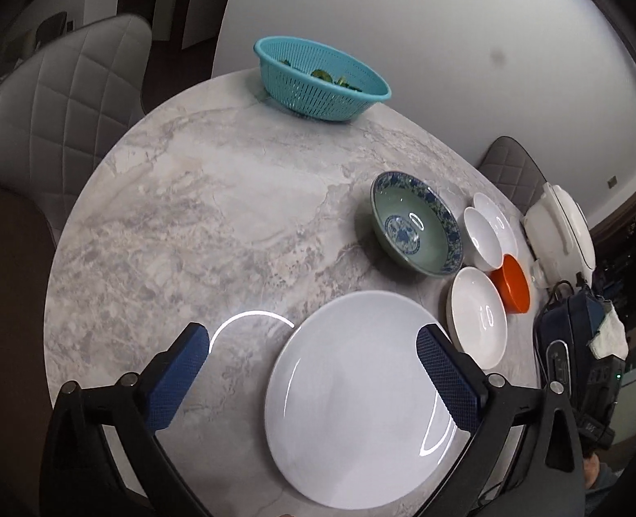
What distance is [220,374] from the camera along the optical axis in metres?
0.180

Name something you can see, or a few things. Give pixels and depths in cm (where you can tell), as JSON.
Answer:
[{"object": "large flat white plate", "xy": [360, 401], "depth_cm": 21.2}, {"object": "small white bowl", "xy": [482, 237], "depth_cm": 37.3}, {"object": "white shallow dish", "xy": [477, 316], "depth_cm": 32.5}, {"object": "orange bowl", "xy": [514, 289], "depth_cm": 37.0}, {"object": "white lidded pot", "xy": [563, 233]}, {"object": "teal colander", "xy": [320, 88], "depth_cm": 29.3}]

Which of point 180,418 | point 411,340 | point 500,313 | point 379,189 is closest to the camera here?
point 180,418

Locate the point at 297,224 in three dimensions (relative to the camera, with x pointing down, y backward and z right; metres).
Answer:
(-0.036, -0.272, -0.023)

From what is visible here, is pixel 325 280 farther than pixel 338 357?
Yes

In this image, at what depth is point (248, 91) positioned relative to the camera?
35.9 cm

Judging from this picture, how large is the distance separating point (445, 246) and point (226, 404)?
313mm

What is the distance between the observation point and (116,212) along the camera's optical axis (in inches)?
7.70

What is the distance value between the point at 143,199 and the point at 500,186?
3.980 feet

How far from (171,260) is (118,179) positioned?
0.424 feet

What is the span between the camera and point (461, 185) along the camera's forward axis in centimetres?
49.6

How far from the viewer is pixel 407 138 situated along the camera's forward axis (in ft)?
1.593

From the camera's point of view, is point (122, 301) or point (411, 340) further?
point (411, 340)

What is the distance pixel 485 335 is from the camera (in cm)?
31.7

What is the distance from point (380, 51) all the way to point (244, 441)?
1109 millimetres

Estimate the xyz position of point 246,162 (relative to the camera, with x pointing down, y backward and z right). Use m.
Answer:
(-0.117, -0.284, -0.087)

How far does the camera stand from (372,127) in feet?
1.454

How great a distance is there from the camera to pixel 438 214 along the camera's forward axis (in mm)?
325
